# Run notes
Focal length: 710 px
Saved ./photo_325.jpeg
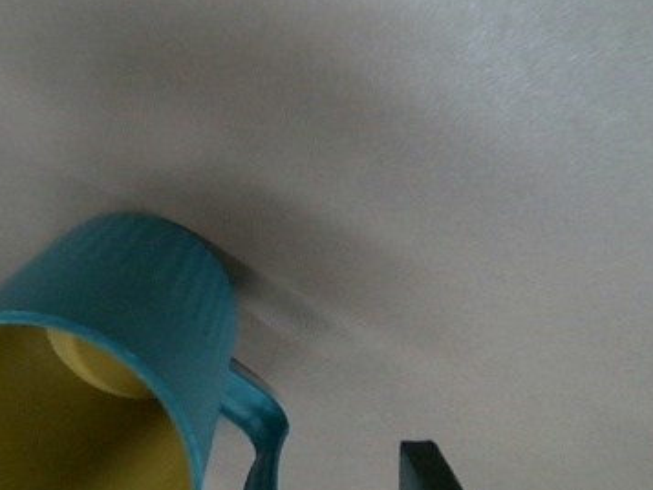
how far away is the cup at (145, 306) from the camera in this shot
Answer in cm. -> 18.7
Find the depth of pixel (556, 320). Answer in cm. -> 25.4
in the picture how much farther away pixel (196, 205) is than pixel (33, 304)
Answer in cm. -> 7.5
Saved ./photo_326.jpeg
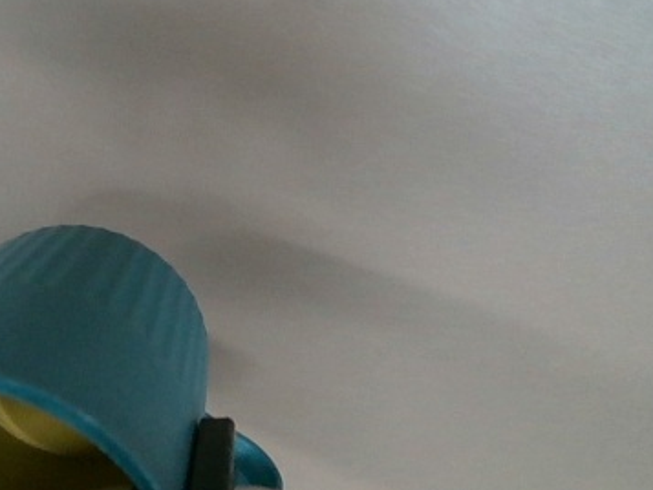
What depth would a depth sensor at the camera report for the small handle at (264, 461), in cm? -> 22.8
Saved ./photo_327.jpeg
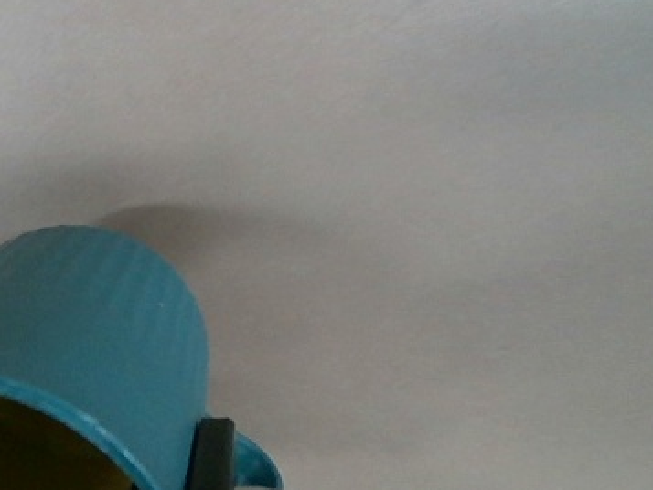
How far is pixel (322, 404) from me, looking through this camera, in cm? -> 25.9
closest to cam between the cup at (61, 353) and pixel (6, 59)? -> cup at (61, 353)
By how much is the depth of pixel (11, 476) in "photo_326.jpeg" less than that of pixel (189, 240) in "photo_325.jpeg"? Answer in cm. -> 4.2
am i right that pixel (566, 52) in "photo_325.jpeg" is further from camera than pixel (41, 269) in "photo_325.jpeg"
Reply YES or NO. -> YES.
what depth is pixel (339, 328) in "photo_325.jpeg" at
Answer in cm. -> 25.7
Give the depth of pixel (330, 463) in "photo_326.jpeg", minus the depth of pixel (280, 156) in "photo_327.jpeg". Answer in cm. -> 5.0
